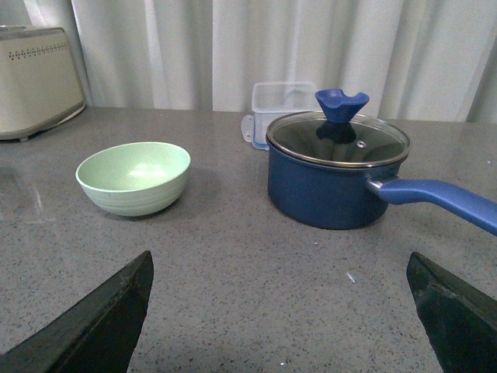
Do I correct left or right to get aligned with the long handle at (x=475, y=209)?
right

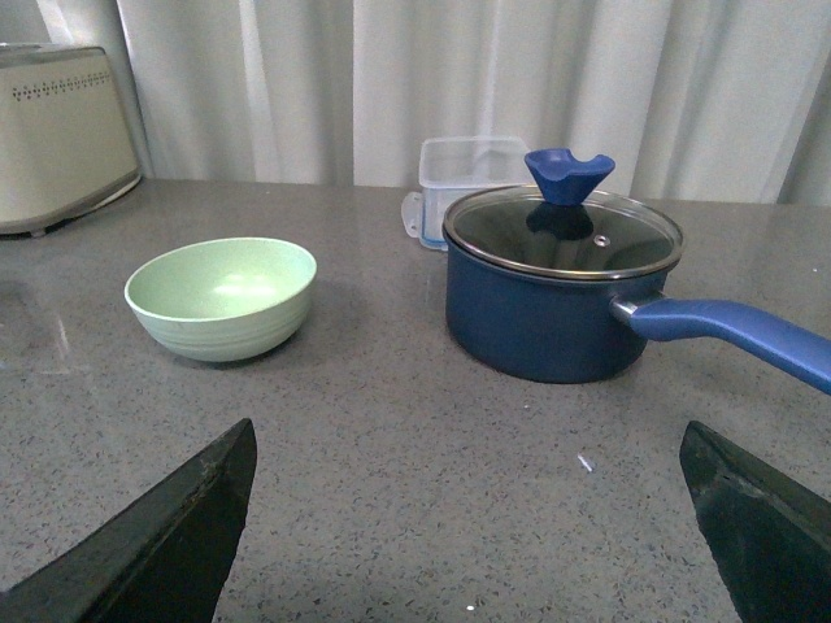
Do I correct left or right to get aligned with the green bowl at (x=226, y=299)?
left

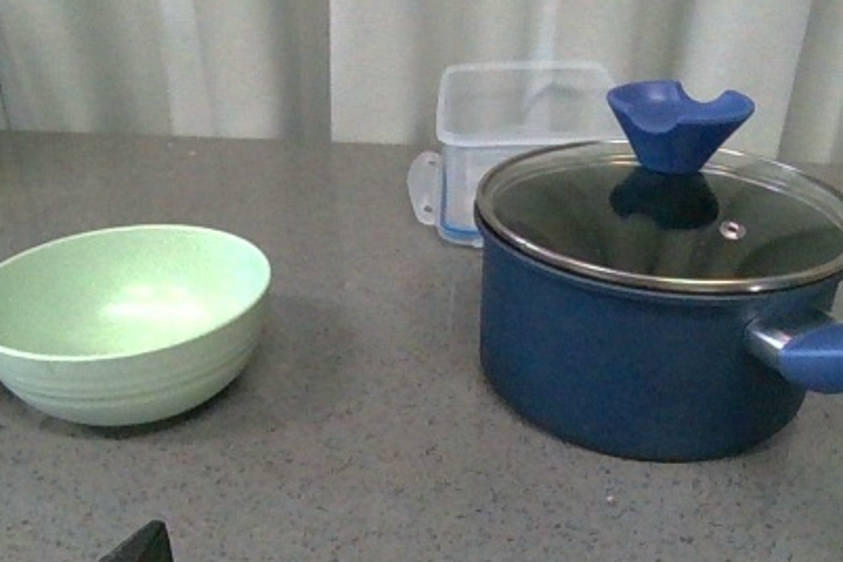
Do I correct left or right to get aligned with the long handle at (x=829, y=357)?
right

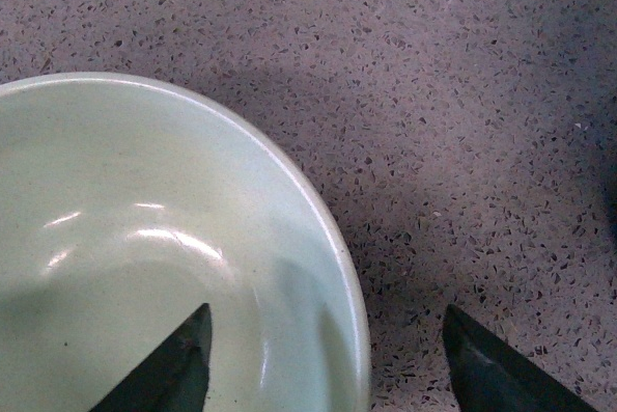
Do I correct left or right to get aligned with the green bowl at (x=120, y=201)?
left

